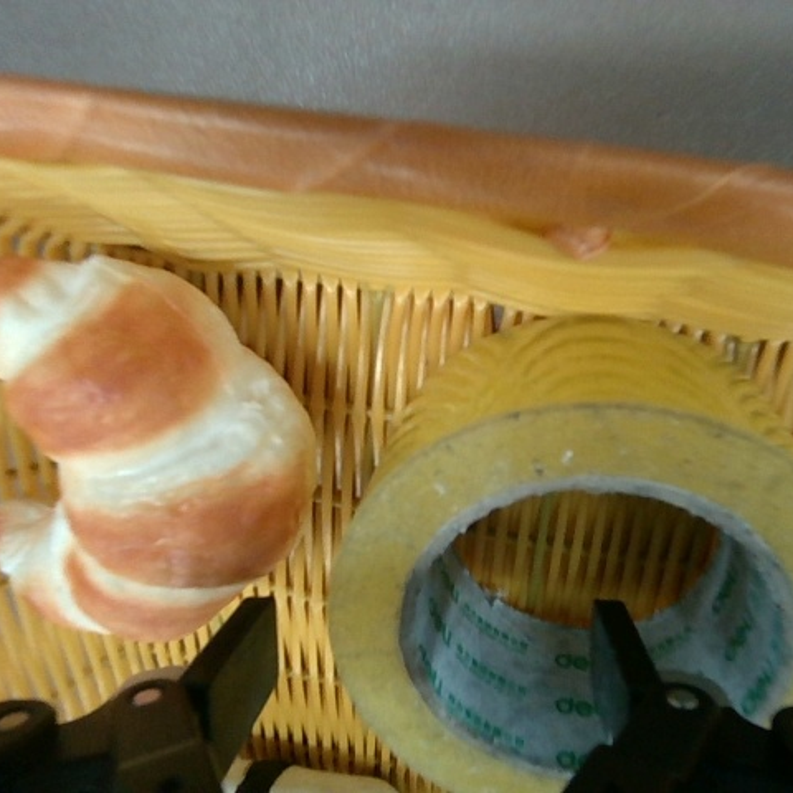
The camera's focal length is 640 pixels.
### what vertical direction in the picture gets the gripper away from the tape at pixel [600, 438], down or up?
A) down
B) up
A

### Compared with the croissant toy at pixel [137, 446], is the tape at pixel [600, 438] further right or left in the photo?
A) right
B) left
A

